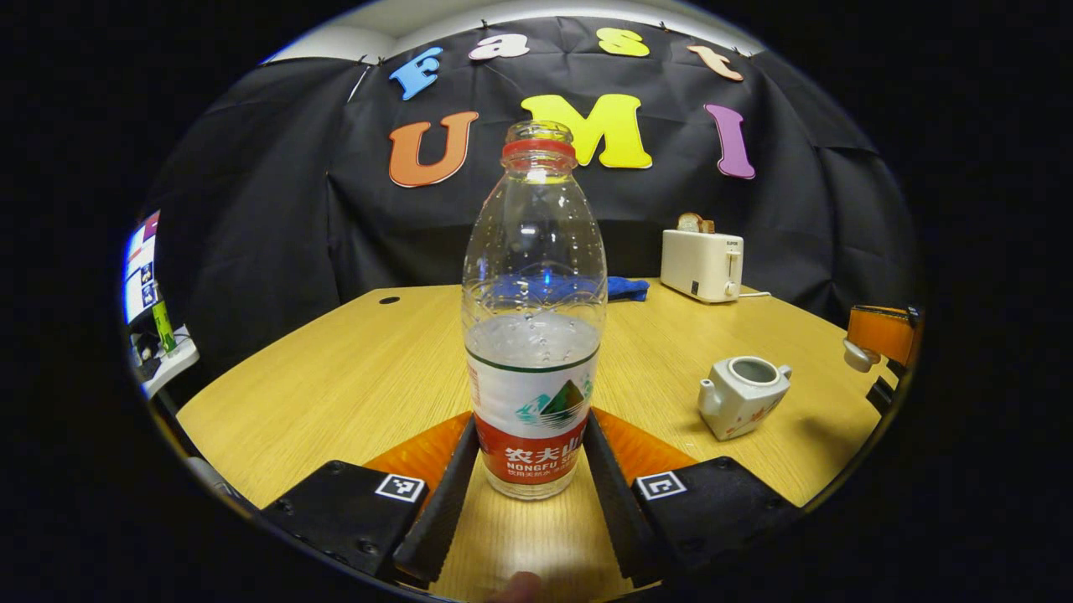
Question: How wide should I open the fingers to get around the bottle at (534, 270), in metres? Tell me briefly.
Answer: The estimated width of the bottle at (534, 270) is 0.055 metres.

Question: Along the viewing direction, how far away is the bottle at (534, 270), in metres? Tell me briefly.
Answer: The distance from the camera to the bottle at (534, 270) is 0.088 metres.

